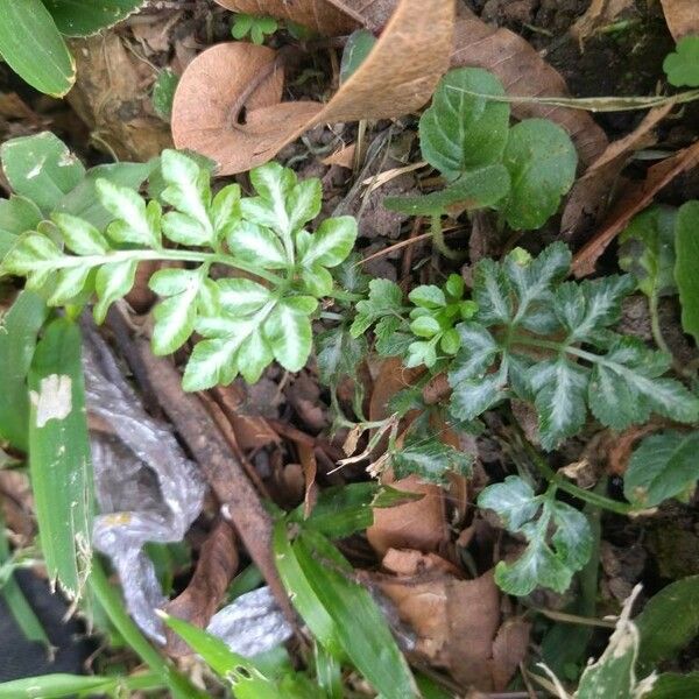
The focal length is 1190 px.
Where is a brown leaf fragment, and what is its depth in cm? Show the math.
Location: (524, 79)
Edges: (458, 20), (604, 149)
Size in the image = sqrt((604 - 458)^2 + (149 - 20)^2) = 195 px
Physical size ≈ 5.6 cm
Distance from the camera = focal length * physical size / size in the image = 1190 * 5.6 / 195 = 34.2 cm
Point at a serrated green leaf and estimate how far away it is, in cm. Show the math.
Location: (458, 193)
Edges: (389, 210), (509, 181)
Size in the image = sqrt((509 - 389)^2 + (210 - 181)^2) = 123 px
Physical size ≈ 3.4 cm
Distance from the camera = focal length * physical size / size in the image = 1190 * 3.4 / 123 = 32.9 cm
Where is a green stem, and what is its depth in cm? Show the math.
Location: (574, 488)
Edges: (522, 442), (627, 514)
Size in the image = sqrt((627 - 522)^2 + (514 - 442)^2) = 127 px
Physical size ≈ 3.8 cm
Distance from the camera = focal length * physical size / size in the image = 1190 * 3.8 / 127 = 35.6 cm
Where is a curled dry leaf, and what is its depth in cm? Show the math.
Location: (411, 514)
Edges: (386, 360), (416, 549)
Size in the image = sqrt((416 - 386)^2 + (549 - 360)^2) = 191 px
Physical size ≈ 6.4 cm
Distance from the camera = focal length * physical size / size in the image = 1190 * 6.4 / 191 = 39.9 cm
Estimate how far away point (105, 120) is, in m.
0.41
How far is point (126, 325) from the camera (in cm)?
42.6
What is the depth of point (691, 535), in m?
0.37
